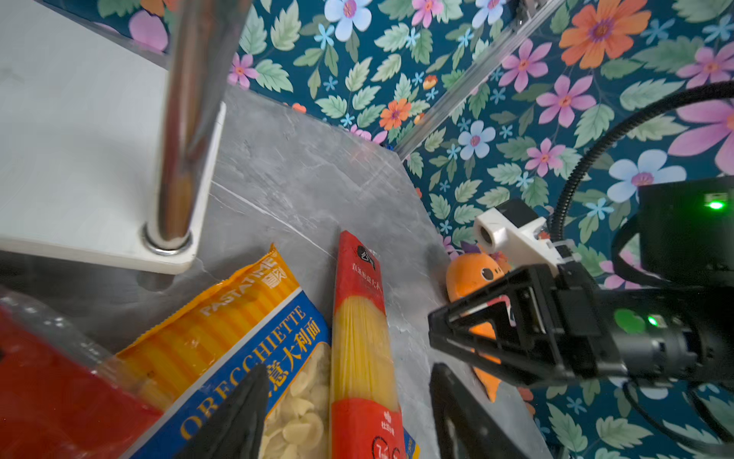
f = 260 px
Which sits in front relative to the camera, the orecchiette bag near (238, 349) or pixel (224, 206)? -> The orecchiette bag near (238, 349)
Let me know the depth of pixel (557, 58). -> ~52.1 cm
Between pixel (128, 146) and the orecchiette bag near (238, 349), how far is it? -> ~16.8 cm
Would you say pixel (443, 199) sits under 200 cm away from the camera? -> Yes
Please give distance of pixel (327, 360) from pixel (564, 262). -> ~20.6 cm
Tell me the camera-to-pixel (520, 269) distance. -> ~18.1 cm
